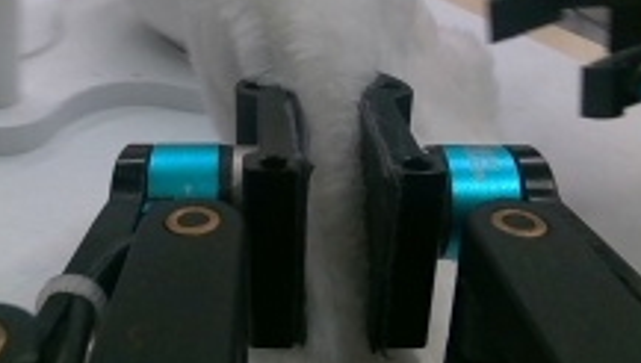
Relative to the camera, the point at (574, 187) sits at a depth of 38.6 cm.
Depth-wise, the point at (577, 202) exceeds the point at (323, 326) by 27.6 cm.
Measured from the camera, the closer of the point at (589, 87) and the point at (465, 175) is the point at (465, 175).
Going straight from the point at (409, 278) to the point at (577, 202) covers 31.1 cm.
